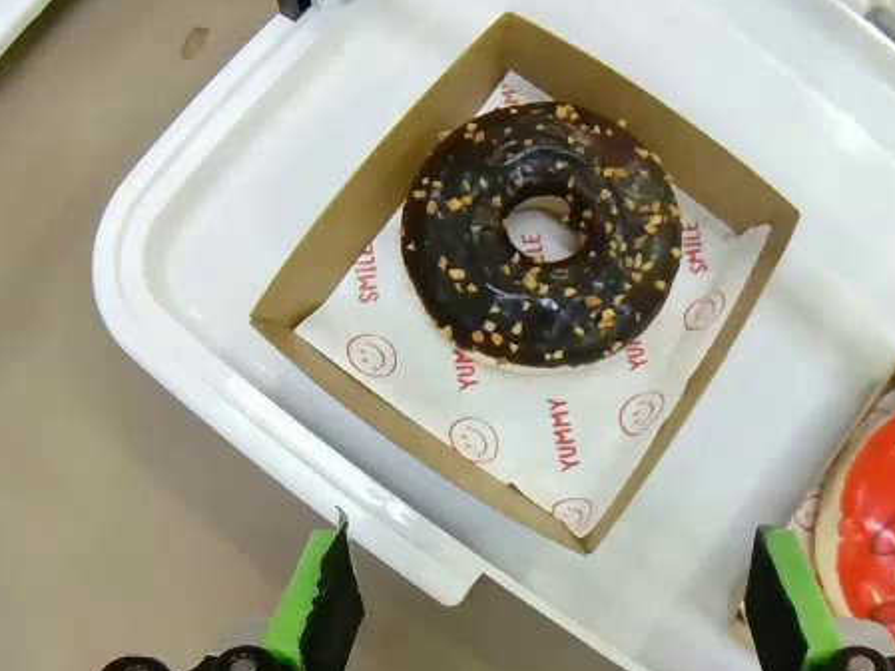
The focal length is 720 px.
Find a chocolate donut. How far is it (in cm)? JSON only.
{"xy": [507, 305], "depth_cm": 21.9}
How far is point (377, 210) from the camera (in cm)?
24.1
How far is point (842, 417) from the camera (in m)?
0.263
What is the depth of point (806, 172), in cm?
27.9
